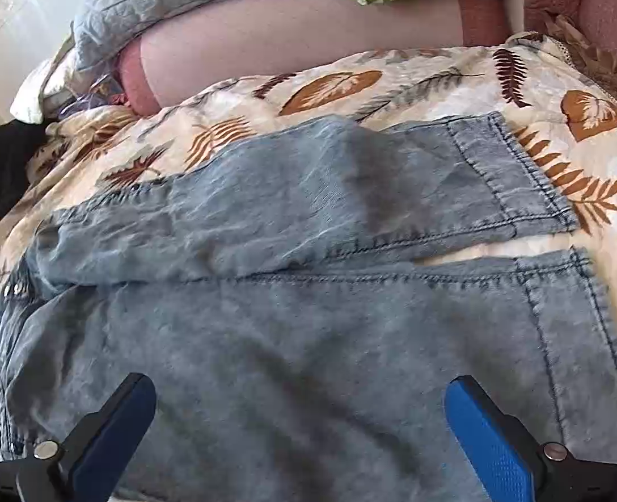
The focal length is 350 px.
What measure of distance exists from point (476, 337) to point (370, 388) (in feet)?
0.232

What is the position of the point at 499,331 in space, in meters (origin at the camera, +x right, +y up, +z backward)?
(0.119, -0.048, -0.189)

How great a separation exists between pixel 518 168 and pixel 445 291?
158 millimetres

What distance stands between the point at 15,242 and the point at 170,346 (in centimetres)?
42.0

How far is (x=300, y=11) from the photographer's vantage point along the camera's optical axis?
51.4 centimetres

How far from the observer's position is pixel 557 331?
0.173m

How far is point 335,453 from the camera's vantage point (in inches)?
6.46

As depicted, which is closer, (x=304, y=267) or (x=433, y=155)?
(x=304, y=267)

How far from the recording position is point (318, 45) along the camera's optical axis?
1.810ft

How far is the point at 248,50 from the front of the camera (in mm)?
568

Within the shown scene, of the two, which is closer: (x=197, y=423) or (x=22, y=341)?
(x=197, y=423)

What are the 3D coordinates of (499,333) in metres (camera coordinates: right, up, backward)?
(0.119, -0.049, -0.188)

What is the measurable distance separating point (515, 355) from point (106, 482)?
0.210 m

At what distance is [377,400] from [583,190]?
10.53 inches

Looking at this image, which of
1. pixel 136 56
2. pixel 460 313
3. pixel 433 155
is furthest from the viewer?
pixel 136 56

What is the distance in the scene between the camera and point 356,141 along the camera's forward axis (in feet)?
0.944

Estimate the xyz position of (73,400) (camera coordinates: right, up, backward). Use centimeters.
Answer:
(-19.4, -12.0, -22.1)

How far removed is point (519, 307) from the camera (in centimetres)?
19.4

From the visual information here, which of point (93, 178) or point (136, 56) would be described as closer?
point (93, 178)

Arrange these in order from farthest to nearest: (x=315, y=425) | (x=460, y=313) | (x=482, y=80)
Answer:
(x=482, y=80) > (x=460, y=313) > (x=315, y=425)

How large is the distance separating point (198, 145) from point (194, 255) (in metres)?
0.242

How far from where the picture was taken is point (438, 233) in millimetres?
246

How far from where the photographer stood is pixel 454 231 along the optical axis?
243mm
